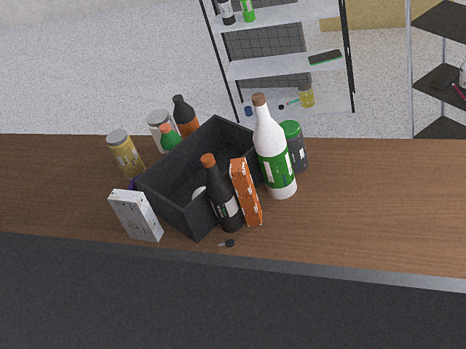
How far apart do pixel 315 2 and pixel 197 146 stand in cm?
132.6

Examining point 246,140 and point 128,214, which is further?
point 246,140

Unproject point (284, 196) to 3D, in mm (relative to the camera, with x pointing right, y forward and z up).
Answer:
(130, 1367, -56)

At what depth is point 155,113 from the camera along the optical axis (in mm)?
1569

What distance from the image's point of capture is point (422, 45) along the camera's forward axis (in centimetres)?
299.8

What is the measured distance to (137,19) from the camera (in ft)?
13.593

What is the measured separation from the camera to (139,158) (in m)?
1.545

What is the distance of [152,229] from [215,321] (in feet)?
1.613

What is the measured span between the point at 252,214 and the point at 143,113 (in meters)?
2.039

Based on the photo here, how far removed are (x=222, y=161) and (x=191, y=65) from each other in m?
2.055

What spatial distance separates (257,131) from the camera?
1248 millimetres

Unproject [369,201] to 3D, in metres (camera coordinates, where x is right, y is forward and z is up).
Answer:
(0.329, 1.298, -0.064)

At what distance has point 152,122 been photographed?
1539 millimetres

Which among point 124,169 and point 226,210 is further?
point 124,169

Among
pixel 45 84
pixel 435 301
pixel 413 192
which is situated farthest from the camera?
pixel 45 84

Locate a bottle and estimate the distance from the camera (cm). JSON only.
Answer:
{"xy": [184, 116], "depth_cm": 151.3}

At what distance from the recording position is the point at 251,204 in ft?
4.193

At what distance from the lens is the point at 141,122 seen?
10.313ft
